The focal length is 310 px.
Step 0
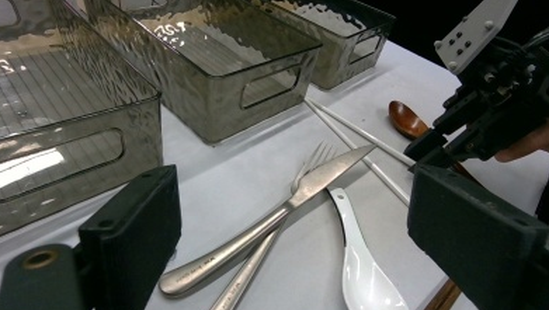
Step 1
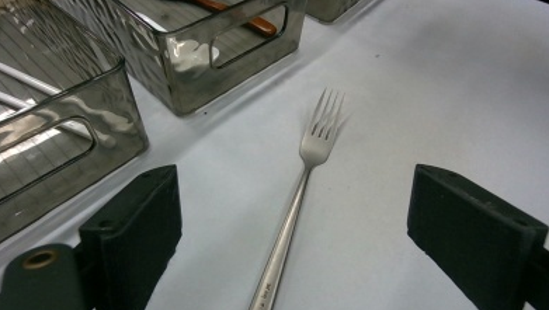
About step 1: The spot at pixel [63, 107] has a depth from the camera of 0.154 metres.
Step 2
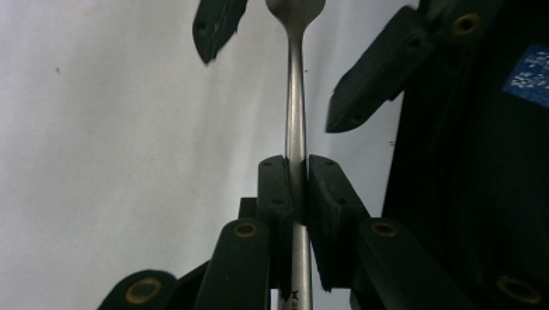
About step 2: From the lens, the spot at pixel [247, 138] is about 0.173 metres away.
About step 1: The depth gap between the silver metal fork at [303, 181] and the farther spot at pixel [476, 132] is 0.048 metres.
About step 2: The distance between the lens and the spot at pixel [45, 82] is 0.162 metres.
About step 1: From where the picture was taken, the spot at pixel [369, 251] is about 0.198 metres away.
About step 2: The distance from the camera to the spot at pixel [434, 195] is 0.231 metres.
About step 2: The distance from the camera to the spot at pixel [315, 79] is 0.180 metres.
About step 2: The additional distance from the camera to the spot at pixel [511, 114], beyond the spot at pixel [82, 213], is 0.049 metres.
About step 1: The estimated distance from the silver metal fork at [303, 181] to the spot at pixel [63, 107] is 0.153 metres.
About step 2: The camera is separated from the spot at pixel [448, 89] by 0.235 metres.
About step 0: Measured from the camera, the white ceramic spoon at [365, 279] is 0.214 metres away.
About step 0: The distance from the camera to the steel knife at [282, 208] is 0.247 metres.
